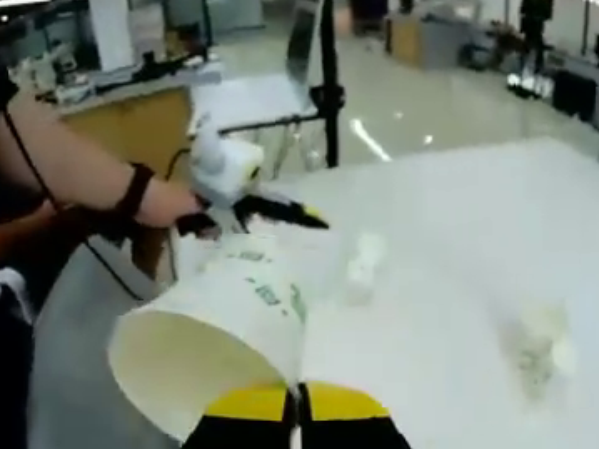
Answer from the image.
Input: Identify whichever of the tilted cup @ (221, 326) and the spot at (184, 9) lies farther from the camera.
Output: It's the spot at (184, 9).
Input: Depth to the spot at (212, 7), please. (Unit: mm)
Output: 5578 mm.
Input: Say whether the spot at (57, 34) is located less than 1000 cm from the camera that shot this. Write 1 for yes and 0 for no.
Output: 1
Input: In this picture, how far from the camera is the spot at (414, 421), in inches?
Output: 14 in from the camera.
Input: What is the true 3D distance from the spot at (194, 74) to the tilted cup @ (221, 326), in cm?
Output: About 195 cm apart.
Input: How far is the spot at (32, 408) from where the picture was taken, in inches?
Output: Close to 8 in.
